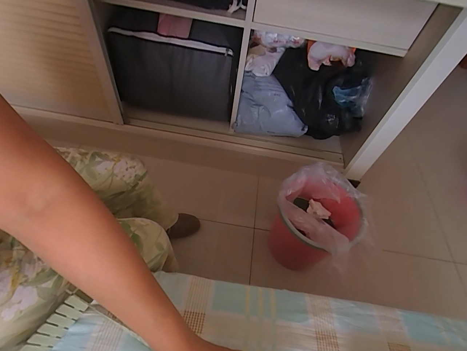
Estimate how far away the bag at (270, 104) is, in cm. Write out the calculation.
Edges: (234, 128), (307, 128)
Real span ~ 30.3 cm
Apparent span = 307 - 234 = 73 px
Focal length ~ 270 px
Distance from the camera = focal length * real span / apparent span = 270 * 30.3 / 73 = 112.1 cm
